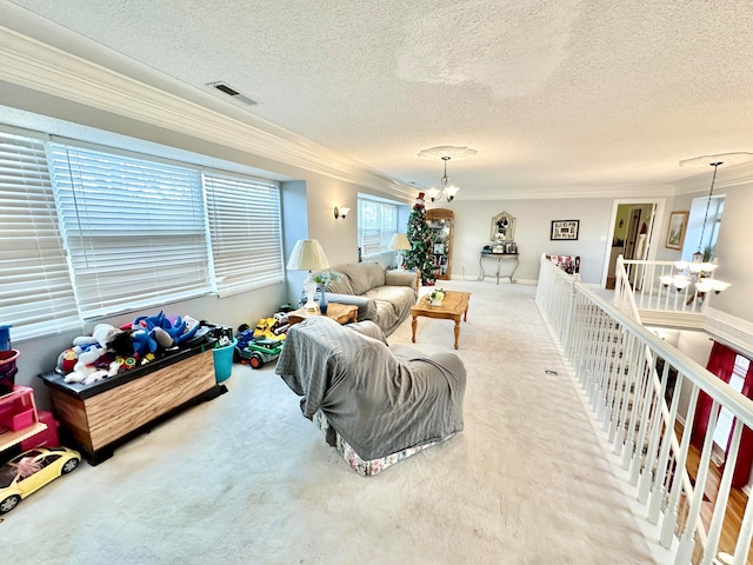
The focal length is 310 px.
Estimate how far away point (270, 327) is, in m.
3.641
